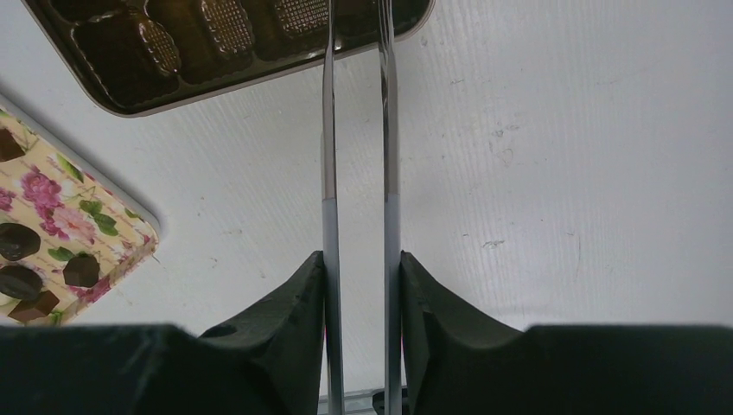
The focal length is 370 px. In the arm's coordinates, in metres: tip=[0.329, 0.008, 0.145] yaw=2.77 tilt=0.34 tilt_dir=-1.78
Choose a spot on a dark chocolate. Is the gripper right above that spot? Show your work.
Dark chocolate: at (82, 267)
Going straight down, the gripper lands at: (375, 140)
Error right in the picture ≈ -0.248 m
Error up in the picture ≈ -0.112 m
Picture right, in the arm's axes = (cos(yaw), sin(yaw)) = (cos(2.77), sin(2.77)) = (-0.932, 0.363)
Picture up, in the arm's axes = (-sin(yaw), cos(yaw)) = (-0.363, -0.932)
Move = error right × picture right + error up × picture up = -0.248 × (-0.932, 0.363) + (-0.112) × (-0.363, -0.932) = (0.272, 0.014) m
New position = tip + move = (0.329, 0.008) + (0.272, 0.014) = (0.601, 0.022) m
Distance to move = √(0.272² + 0.014²) = 0.272 m
Lined up (within 0.02 m)? 0.272 ≥ 0.02, so no
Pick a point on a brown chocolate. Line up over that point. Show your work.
Brown chocolate: at (19, 237)
Going straight down, the gripper lands at: (375, 140)
Error right in the picture ≈ -0.292 m
Error up in the picture ≈ -0.084 m
Picture right, in the arm's axes = (cos(yaw), sin(yaw)) = (cos(2.77), sin(2.77)) = (-0.932, 0.363)
Picture up, in the arm's axes = (-sin(yaw), cos(yaw)) = (-0.363, -0.932)
Move = error right × picture right + error up × picture up = -0.292 × (-0.932, 0.363) + (-0.084) × (-0.363, -0.932) = (0.303, -0.028) m
New position = tip + move = (0.329, 0.008) + (0.303, -0.028) = (0.632, -0.020) m
Distance to move = √(0.303² + (-0.028)²) = 0.304 m
Lined up before moving (within 0.02 m)? 0.304 ≥ 0.02, so no
